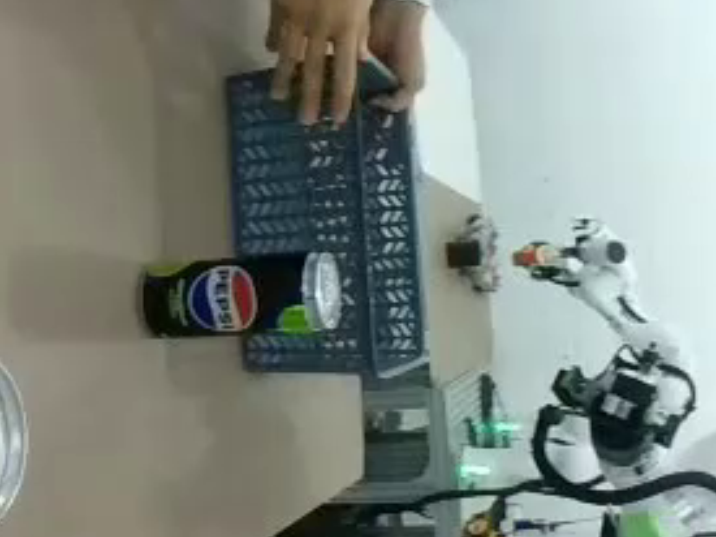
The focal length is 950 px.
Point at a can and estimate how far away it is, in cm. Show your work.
Pixel: (266, 290)
Edges: (141, 299), (341, 291)
Size in pixels = √((341 − 141)² + (299 − 291)²) = 200 px
Physical size ≈ 14.7 cm
Depth = focal length × physical size / size in pixels = 950 × 14.7 / 200 = 69.8 cm
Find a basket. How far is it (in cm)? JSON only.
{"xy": [318, 186], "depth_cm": 83.0}
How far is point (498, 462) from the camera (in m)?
2.853
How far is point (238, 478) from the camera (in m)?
0.817
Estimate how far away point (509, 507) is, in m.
2.931
